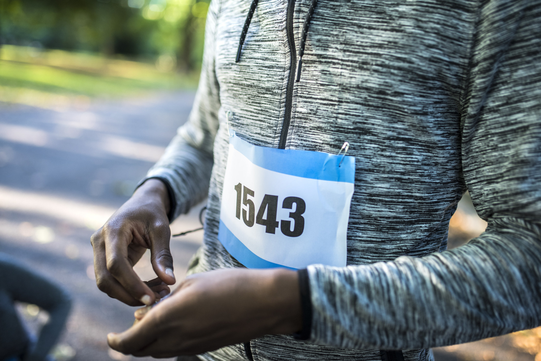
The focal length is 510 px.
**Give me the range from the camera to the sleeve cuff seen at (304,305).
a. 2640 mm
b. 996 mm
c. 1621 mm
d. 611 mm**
d

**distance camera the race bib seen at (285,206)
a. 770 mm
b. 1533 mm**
a

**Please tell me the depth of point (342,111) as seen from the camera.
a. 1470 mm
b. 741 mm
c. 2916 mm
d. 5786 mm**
b

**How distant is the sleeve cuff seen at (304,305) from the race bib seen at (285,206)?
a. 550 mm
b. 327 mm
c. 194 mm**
c

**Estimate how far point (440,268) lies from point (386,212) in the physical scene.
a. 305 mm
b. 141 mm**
b

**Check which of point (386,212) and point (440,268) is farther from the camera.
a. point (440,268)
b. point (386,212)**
b

